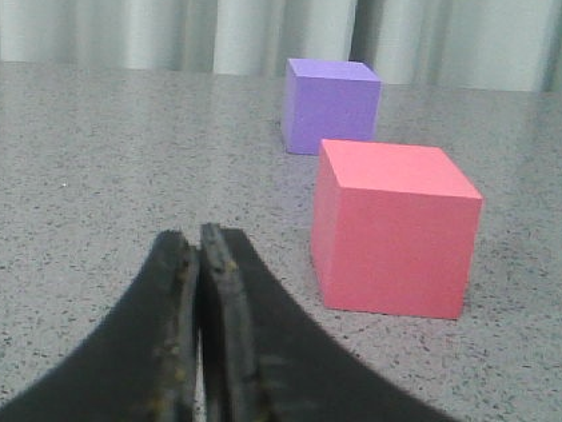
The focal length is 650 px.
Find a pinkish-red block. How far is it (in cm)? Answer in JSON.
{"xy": [391, 227], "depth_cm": 28.5}
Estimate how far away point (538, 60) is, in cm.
70.9
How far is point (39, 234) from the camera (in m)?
0.350
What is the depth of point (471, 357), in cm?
27.4
